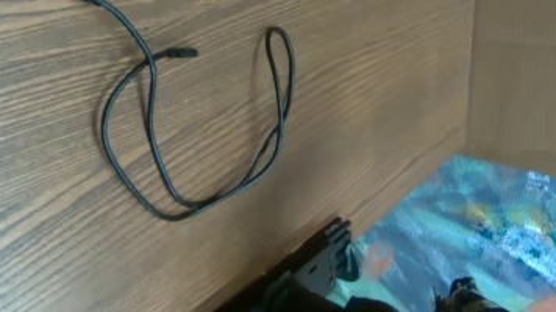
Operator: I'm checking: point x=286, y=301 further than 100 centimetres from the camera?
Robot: no
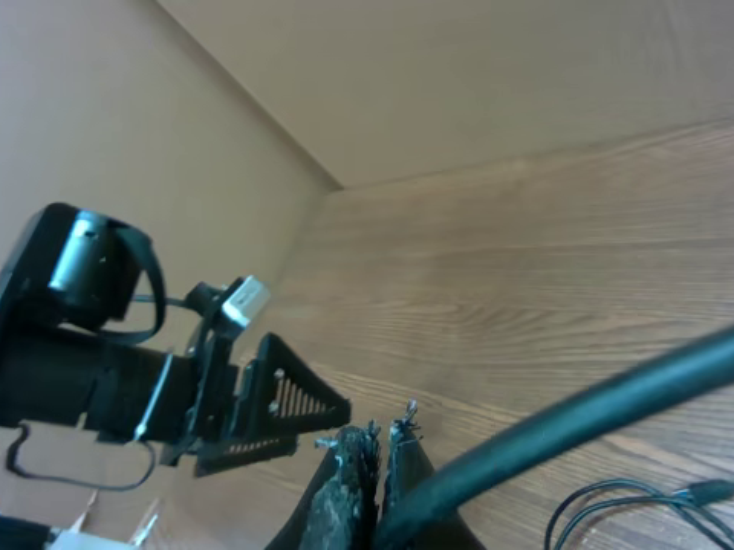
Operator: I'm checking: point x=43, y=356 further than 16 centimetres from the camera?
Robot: yes
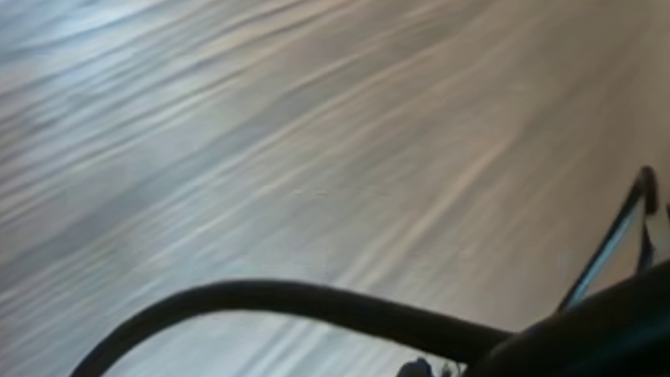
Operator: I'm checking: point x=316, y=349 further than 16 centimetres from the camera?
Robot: yes
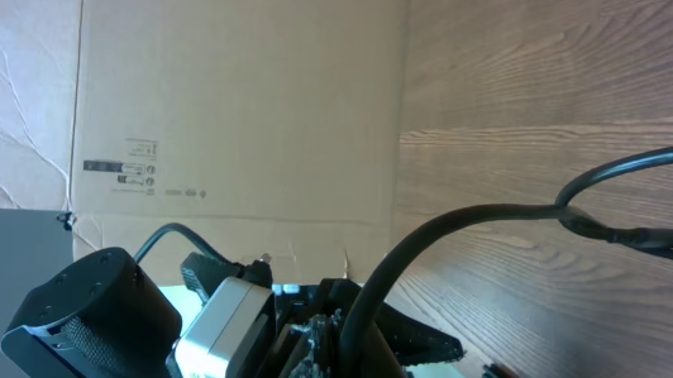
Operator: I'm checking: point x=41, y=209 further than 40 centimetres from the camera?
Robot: yes
